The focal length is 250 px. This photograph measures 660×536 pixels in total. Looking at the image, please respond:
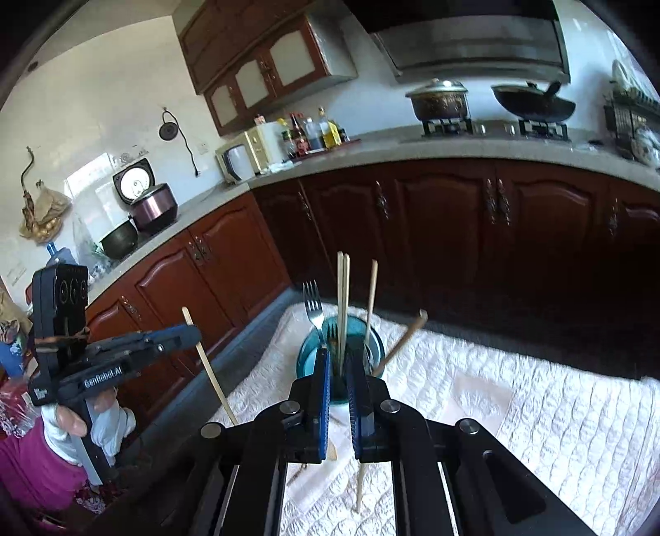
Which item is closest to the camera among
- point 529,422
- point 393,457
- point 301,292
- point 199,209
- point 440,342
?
point 393,457

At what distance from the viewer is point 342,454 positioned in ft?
1.070

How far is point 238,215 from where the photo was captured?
1263 millimetres

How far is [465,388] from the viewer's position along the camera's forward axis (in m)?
0.323

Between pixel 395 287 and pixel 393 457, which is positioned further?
pixel 395 287

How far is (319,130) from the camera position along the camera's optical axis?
116.8 centimetres

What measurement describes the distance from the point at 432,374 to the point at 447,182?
62.7 centimetres

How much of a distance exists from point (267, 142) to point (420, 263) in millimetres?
1105

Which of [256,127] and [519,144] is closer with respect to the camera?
[519,144]

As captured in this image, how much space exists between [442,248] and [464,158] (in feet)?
1.149

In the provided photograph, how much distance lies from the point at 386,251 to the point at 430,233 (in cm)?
22.2

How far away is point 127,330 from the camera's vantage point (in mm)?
894

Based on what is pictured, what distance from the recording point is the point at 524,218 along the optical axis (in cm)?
59.9

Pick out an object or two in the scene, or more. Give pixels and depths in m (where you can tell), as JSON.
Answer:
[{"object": "teal-lined cup", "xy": [309, 354]}, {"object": "fork", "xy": [313, 307], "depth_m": 0.357}, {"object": "chopstick", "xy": [360, 486]}, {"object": "quilted white cloth", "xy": [557, 412]}, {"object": "pot", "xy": [439, 98], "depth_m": 0.640}]

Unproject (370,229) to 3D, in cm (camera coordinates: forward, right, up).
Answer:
(102.1, 15.6, 26.3)

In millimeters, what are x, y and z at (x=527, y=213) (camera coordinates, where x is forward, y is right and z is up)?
(583, 599, 243)

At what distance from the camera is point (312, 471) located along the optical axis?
1.027ft

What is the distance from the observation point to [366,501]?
0.255m
